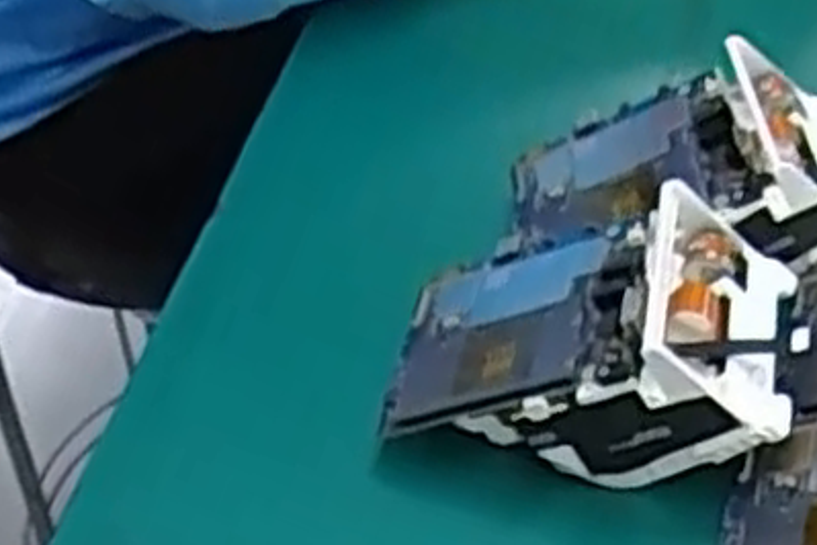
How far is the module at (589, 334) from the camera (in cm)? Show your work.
Endpoints: (384, 437), (784, 266)
Physical size ≈ 12.9 cm
Size in the image = √((784 - 384)² + (437 - 266)²) = 435 px
Focal length ≈ 1450 px
Distance from the camera = focal length · physical size / size in the image = 1450 · 12.9 / 435 = 43.0 cm
